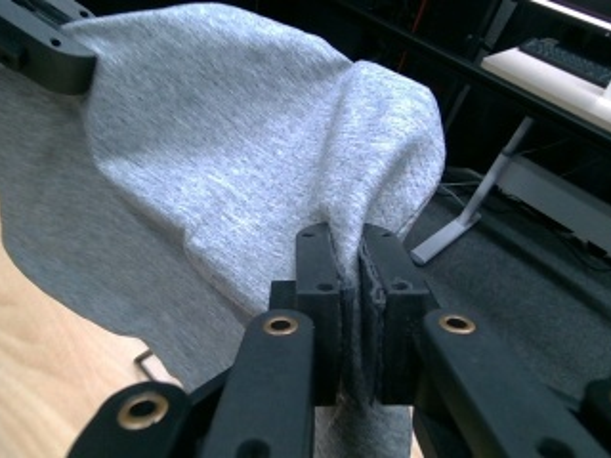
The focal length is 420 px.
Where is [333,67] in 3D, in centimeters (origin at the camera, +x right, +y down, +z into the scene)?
(1.1, -6.4, 16.5)

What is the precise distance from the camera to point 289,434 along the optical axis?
0.157 ft

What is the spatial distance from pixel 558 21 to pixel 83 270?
5.356ft

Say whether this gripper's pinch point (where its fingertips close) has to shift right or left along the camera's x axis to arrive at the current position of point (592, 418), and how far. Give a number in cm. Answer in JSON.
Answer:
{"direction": "right", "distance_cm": 2.9}

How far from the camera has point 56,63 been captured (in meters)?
0.137

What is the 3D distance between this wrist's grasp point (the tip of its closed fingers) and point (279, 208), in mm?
37

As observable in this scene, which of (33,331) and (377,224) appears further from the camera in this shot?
(33,331)

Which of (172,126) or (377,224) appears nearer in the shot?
(377,224)

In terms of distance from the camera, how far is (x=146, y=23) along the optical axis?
147mm

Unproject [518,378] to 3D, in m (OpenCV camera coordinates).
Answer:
(0.029, 0.020, 0.056)

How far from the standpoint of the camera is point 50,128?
0.559 feet

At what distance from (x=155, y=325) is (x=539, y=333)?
5.054 feet

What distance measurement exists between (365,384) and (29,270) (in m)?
0.176

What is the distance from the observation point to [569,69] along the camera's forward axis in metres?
1.136

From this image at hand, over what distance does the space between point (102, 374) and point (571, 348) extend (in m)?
1.511

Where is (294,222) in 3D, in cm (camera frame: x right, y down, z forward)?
(-0.3, -0.2, 13.6)

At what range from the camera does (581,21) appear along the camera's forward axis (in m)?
1.228

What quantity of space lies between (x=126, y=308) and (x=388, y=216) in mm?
124

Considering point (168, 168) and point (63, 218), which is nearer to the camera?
point (168, 168)

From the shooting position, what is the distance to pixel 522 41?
1.425m

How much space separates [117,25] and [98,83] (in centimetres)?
2.1

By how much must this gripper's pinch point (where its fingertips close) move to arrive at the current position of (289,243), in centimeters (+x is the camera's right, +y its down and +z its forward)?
(-1.4, -0.2, 2.0)

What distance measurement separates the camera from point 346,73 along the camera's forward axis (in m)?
0.166

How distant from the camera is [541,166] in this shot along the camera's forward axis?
1.489 meters

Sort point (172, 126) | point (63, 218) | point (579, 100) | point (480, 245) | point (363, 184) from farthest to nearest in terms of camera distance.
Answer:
point (480, 245)
point (579, 100)
point (63, 218)
point (172, 126)
point (363, 184)

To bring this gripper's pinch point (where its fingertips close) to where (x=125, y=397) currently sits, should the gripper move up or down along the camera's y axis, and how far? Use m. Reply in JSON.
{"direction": "down", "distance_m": 0.017}

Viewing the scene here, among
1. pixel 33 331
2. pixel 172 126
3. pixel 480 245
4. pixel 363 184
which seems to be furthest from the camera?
pixel 480 245
